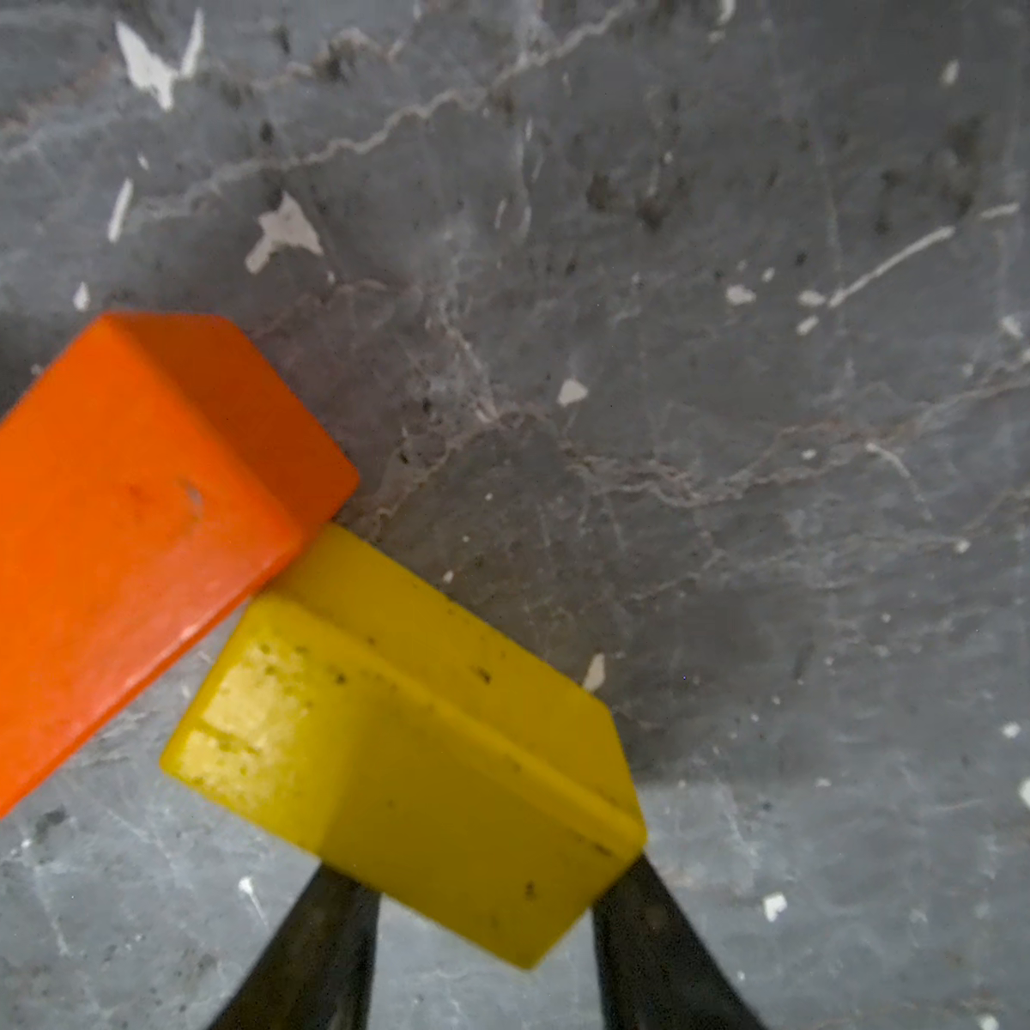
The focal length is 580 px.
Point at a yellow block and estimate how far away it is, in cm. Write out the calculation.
Pixel: (405, 757)
Edge pixels: (232, 637), (621, 876)
Size in the image = √((621 − 232)² + (876 − 637)²) = 457 px
Actual size ≈ 5.7 cm
Distance = focal length × actual size ÷ size in the image = 580 × 5.7 ÷ 457 = 7.2 cm
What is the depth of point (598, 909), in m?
0.084
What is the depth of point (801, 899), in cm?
11.4
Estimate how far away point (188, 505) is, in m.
0.061
